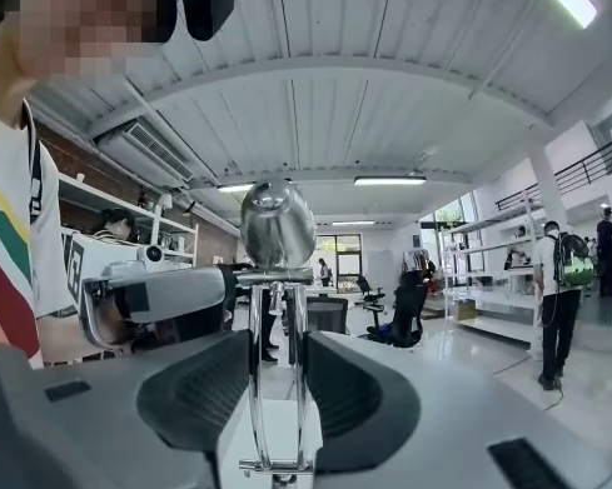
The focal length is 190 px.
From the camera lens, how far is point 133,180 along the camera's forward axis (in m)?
2.06

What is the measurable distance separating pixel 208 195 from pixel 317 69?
3318mm

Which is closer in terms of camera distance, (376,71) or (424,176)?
(376,71)

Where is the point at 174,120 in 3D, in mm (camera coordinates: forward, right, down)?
(1687, -1539, -1514)

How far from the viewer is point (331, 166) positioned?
3108 mm

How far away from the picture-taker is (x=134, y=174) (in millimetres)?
1989

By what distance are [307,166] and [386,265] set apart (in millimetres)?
3816

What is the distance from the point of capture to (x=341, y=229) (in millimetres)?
5258

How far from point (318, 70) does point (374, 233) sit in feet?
15.56

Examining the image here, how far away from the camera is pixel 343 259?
519.0 centimetres

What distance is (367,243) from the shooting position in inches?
212.80

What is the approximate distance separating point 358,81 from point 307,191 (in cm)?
249.9

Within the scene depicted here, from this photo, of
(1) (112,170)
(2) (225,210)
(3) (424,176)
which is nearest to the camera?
(1) (112,170)

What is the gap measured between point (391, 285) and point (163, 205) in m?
5.79

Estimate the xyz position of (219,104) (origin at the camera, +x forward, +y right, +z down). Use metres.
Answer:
(1.622, -0.891, -1.534)

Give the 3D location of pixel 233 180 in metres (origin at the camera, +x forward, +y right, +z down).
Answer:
(3.094, -1.274, -1.144)

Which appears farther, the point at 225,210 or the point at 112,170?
the point at 225,210

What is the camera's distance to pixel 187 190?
2941 millimetres

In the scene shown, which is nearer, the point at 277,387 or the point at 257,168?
the point at 277,387

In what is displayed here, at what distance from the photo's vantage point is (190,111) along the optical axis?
1627 mm

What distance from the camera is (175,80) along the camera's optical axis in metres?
1.19

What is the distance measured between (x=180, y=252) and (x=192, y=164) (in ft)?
4.73

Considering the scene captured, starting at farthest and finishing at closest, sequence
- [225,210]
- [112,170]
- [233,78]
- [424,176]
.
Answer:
[225,210] > [424,176] > [112,170] > [233,78]
